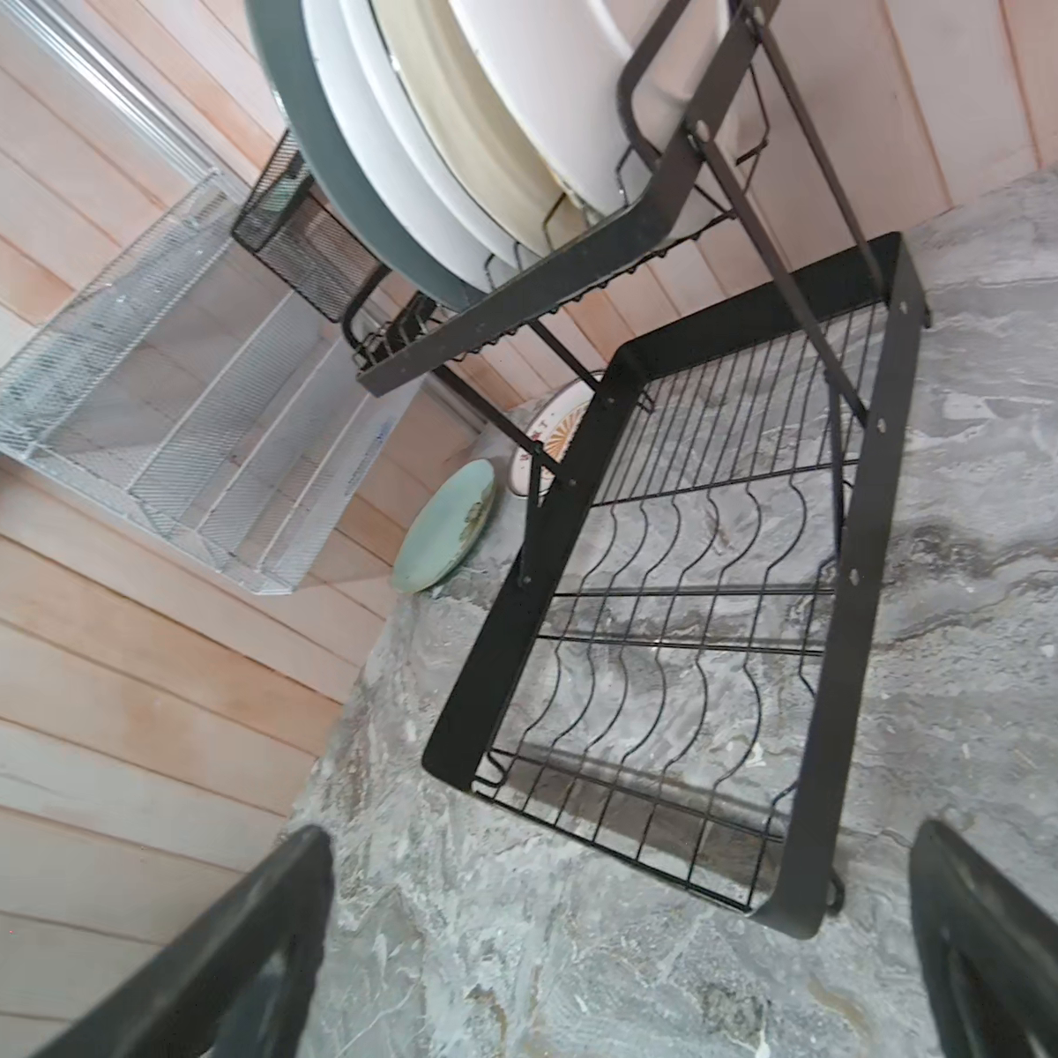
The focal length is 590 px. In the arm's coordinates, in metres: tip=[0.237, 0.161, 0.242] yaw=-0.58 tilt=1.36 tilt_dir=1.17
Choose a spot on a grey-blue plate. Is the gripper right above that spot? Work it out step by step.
Grey-blue plate: at (397, 244)
Going straight down, the gripper lands at: (1008, 1047)
Offset right in the picture: about -0.079 m
Offset up in the picture: about 0.258 m
Picture right, in the arm's axes = (cos(yaw), sin(yaw)) = (cos(-0.58), sin(-0.58)) = (0.836, -0.548)
Picture up, in the arm's axes = (-sin(yaw), cos(yaw)) = (0.548, 0.836)
Move = offset right * picture right + offset up * picture up = -0.079 * (0.836, -0.548) + 0.258 * (0.548, 0.836) = (0.075, 0.259) m
Target = tip + move = (0.237, 0.161) + (0.075, 0.259) = (0.312, 0.420) m
Distance to move = sqrt(0.075^2 + 0.259^2) = 0.270 m
Lined up (within 0.02 m)? 0.270 >= 0.02, so no
